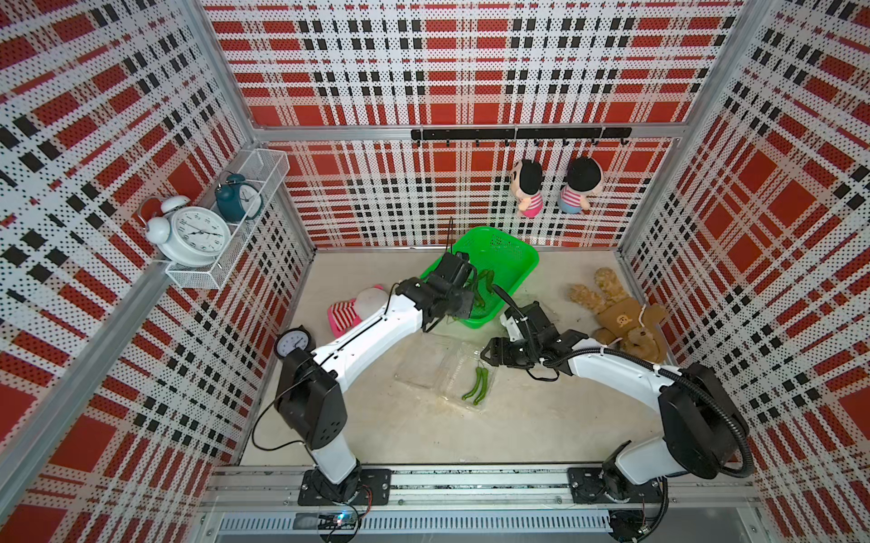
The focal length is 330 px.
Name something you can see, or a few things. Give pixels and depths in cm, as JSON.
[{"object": "teal alarm clock", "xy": [237, 199], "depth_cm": 72.3}, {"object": "brown teddy bear plush", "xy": [630, 325], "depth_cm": 93.3}, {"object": "black hook rail", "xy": [507, 135], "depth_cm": 90.4}, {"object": "small circuit board with wires", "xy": [328, 521], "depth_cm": 73.1}]
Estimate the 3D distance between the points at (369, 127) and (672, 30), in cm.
76.4
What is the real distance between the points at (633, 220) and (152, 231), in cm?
130.6
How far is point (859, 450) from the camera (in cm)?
55.2
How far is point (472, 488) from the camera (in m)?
0.76
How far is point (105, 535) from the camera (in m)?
0.54
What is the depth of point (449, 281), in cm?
63.5
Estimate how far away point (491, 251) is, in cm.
120.8
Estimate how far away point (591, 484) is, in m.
0.74
